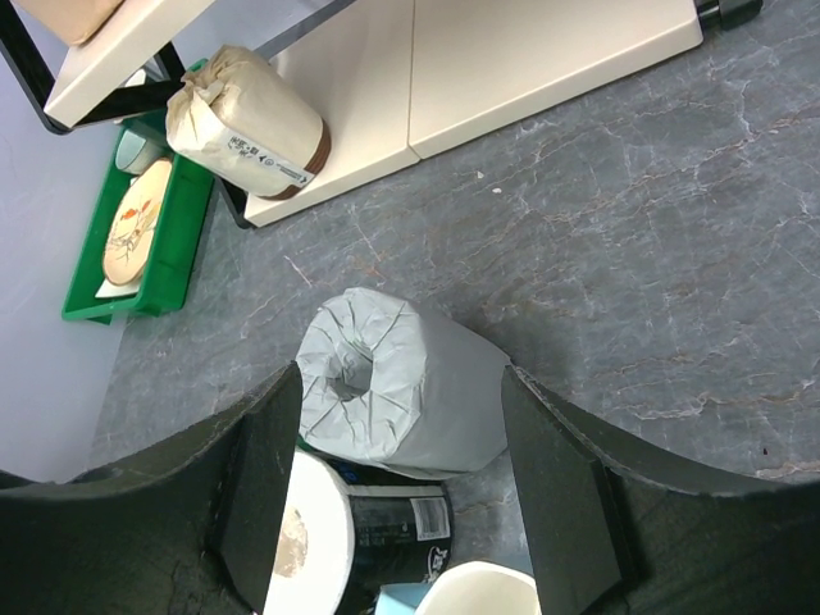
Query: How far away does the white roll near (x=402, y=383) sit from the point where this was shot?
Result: 26.0 cm
